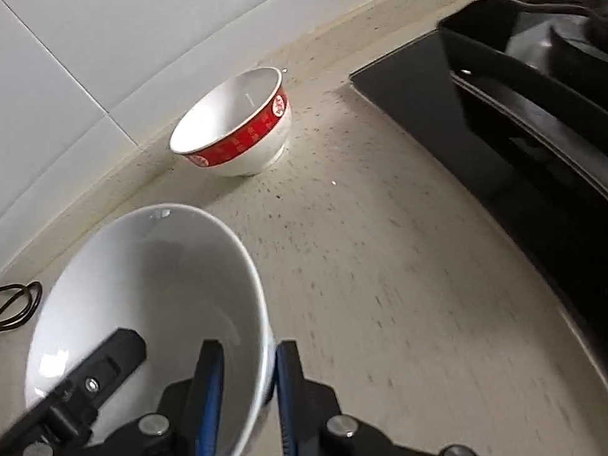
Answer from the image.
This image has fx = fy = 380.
> What's the grasp width for the bowl at pixel <235, 131>?
Probably around 8.9cm.
> Give me the depth of the bowl at pixel <235, 131>.
26.7cm or so.
